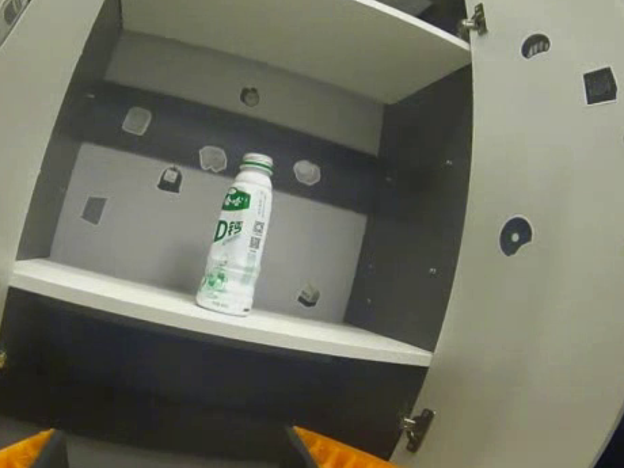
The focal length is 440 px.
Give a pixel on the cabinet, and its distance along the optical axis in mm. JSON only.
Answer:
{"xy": [262, 14], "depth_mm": 536}

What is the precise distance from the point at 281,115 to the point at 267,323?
1.319ft

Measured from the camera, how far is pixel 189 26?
58.1 cm

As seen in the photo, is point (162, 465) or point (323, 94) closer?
point (162, 465)

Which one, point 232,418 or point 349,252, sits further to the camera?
point 349,252

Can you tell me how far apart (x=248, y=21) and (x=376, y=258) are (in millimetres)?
457

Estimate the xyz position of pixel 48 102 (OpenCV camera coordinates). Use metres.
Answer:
(-0.207, -0.125, 0.289)

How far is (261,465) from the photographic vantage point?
0.458 m

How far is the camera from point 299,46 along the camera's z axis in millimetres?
619

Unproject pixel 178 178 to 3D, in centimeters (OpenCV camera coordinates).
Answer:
(-20.2, -9.8, 63.6)

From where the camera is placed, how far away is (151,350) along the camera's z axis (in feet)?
1.919

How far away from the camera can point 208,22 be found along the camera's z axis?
0.569 meters

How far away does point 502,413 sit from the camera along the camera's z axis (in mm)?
367

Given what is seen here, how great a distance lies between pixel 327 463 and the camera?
121 mm

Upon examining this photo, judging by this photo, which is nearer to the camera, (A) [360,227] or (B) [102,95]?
(B) [102,95]

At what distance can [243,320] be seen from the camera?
1.487ft

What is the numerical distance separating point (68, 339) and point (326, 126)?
1.885 feet

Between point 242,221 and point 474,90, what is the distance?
37.4cm
